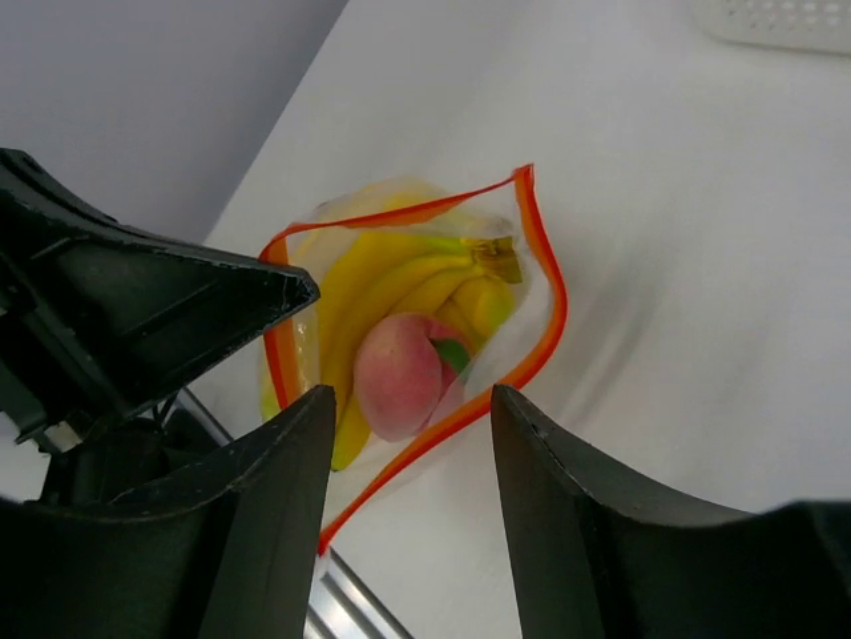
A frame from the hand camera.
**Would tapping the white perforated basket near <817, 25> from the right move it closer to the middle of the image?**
yes

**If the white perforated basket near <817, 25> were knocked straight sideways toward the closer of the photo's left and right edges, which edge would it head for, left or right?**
right

